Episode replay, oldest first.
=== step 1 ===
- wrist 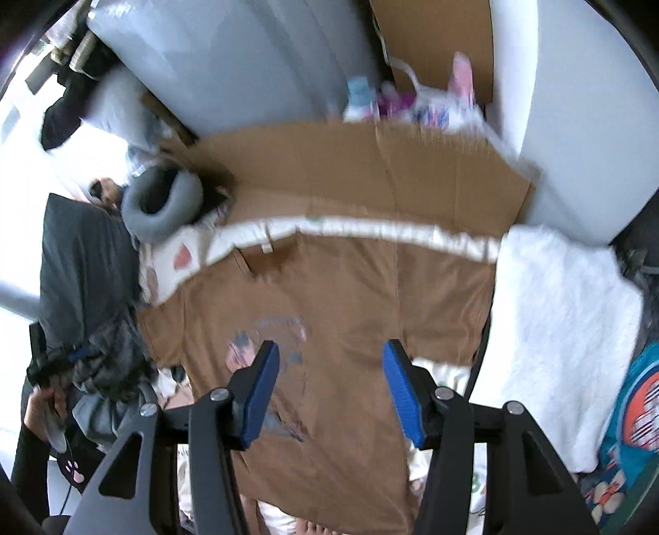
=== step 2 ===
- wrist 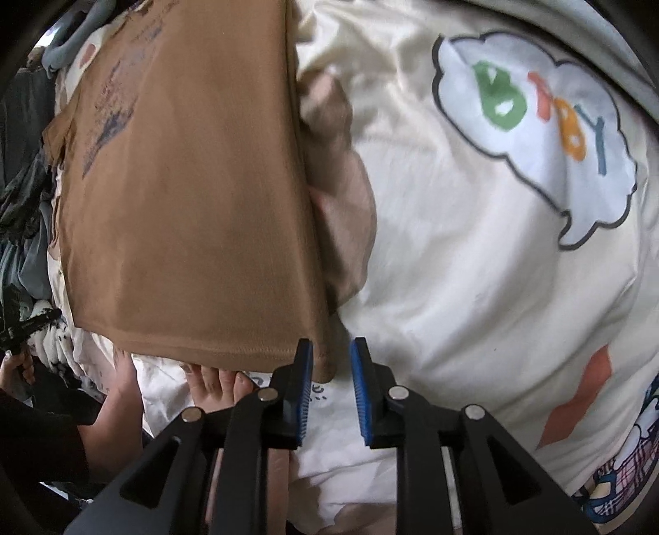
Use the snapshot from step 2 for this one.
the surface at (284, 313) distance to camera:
146 mm
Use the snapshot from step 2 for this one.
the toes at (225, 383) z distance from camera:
187 mm
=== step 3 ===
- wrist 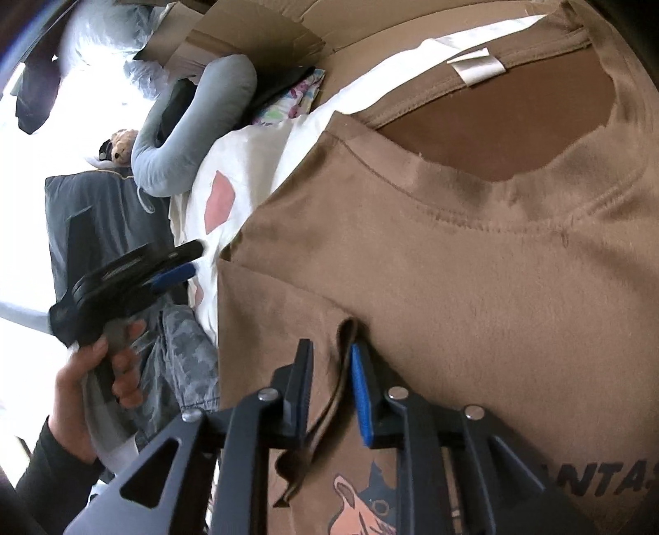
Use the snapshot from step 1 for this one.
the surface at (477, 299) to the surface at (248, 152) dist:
546 mm
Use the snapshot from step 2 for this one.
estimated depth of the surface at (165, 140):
156 mm
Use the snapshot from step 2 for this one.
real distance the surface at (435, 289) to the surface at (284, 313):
89 mm
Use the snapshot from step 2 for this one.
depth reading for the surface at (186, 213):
154 mm
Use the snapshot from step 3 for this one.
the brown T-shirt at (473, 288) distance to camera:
83 mm
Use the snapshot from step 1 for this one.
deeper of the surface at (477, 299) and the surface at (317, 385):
the surface at (317, 385)
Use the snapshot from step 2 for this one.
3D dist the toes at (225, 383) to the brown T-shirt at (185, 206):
145 mm
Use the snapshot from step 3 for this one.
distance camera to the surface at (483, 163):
86 mm
